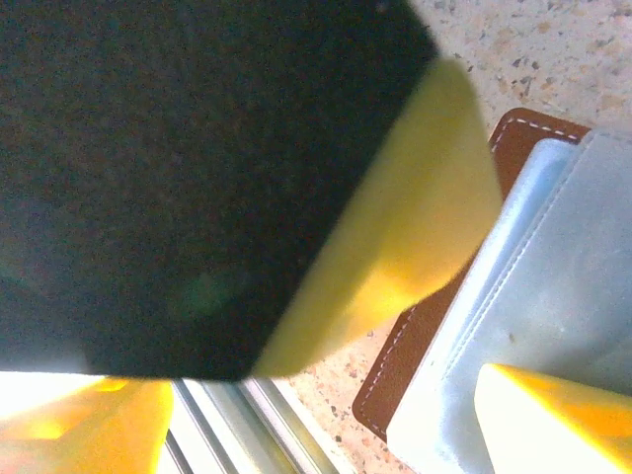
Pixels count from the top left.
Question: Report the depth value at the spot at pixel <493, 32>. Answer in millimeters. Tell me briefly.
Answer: Approximately 107 mm.

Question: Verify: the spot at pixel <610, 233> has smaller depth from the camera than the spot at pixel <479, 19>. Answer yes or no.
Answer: yes

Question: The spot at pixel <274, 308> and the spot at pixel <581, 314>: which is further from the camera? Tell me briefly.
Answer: The spot at pixel <581, 314> lies farther out.

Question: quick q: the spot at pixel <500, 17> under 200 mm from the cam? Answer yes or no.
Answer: yes

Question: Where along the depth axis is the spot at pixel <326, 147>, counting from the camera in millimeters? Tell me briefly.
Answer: Around 30 mm.

